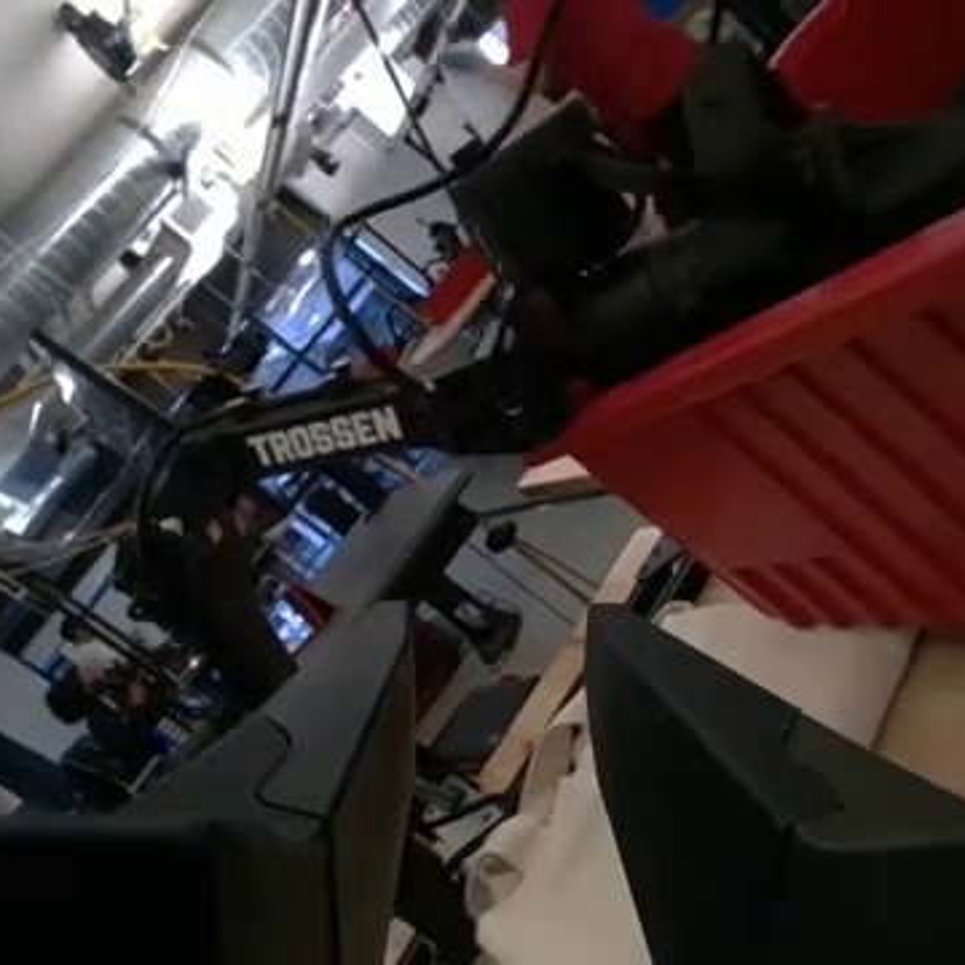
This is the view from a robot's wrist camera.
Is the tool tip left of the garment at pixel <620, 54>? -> yep
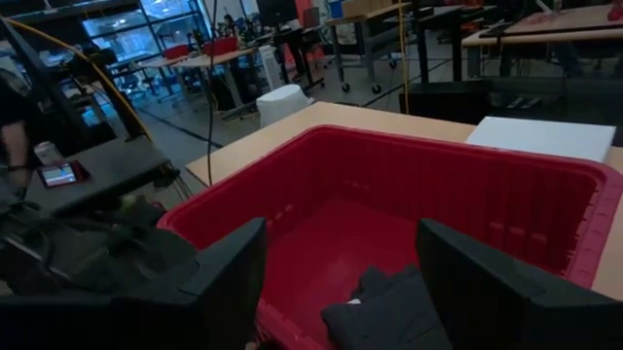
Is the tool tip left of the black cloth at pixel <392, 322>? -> yep
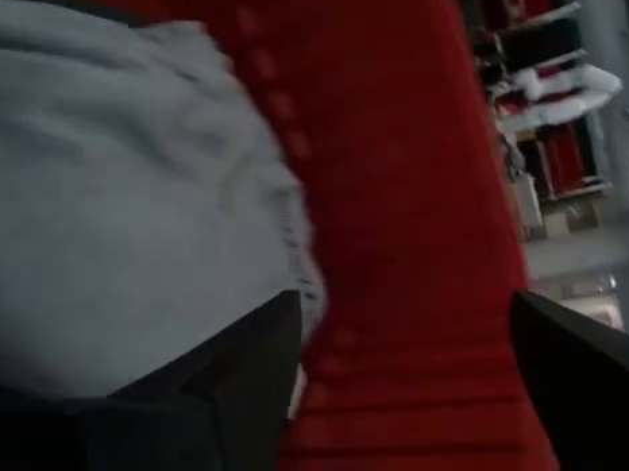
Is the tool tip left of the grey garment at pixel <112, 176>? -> nope
